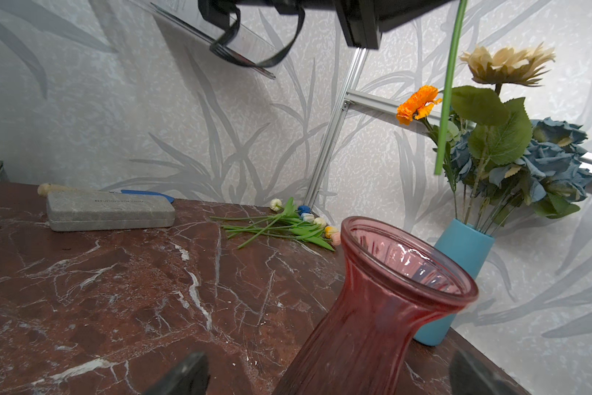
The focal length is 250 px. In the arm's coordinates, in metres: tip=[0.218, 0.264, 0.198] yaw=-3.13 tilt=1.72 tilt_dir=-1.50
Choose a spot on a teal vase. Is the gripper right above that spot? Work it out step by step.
Teal vase: pixel (463, 244)
Spot straight below the gripper: below the picture
Error right in the picture ≈ 0.246 m
Error up in the picture ≈ 0.303 m
Picture right, in the arm's axes = (cos(yaw), sin(yaw)) = (cos(-3.13), sin(-3.13)) = (-1.000, -0.012)
Picture up, in the arm's axes = (-sin(yaw), cos(yaw)) = (0.012, -1.000)
Move = error right × picture right + error up × picture up = 0.246 × (-1.000, -0.012) + 0.303 × (0.012, -1.000) = (-0.242, -0.306) m
Target = tip + move = (0.218, 0.264) + (-0.242, -0.306) = (-0.024, -0.042) m
Distance to move = √((-0.242)² + (-0.306)²) = 0.390 m
Lined up (within 0.02 m)? 0.390 ≥ 0.02, so no
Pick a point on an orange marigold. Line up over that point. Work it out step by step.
Orange marigold: pixel (419, 105)
Spot straight below the gripper: below the picture
Error right in the picture ≈ 0.108 m
Error up in the picture ≈ 0.381 m
Picture right, in the arm's axes = (cos(yaw), sin(yaw)) = (cos(-3.13), sin(-3.13)) = (-1.000, -0.012)
Picture up, in the arm's axes = (-sin(yaw), cos(yaw)) = (0.012, -1.000)
Move = error right × picture right + error up × picture up = 0.108 × (-1.000, -0.012) + 0.381 × (0.012, -1.000) = (-0.103, -0.382) m
Target = tip + move = (0.218, 0.264) + (-0.103, -0.382) = (0.115, -0.118) m
Distance to move = √((-0.103)² + (-0.382)²) = 0.396 m
Lined up to begin with (within 0.02 m)? 0.396 ≥ 0.02, so no
